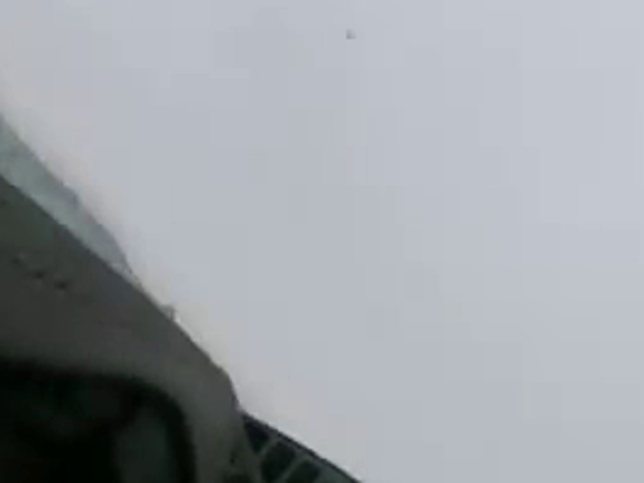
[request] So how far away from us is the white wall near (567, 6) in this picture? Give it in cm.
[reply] ~29 cm
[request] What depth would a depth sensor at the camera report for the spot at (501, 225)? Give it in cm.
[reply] ~34 cm
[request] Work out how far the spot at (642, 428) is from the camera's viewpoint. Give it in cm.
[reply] ~37 cm
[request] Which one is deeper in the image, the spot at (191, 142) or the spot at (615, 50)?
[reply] the spot at (191, 142)
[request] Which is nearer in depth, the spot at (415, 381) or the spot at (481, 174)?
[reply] the spot at (481, 174)
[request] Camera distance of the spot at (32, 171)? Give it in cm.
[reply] ~38 cm
